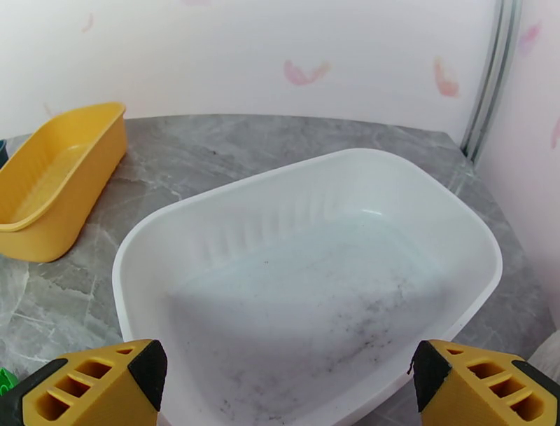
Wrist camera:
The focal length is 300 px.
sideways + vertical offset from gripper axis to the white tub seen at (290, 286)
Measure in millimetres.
right by 1; down by 63
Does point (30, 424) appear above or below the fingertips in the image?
below
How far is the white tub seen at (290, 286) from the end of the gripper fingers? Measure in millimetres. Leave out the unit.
129
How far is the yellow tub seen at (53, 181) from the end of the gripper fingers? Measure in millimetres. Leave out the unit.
392
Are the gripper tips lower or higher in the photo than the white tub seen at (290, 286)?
lower
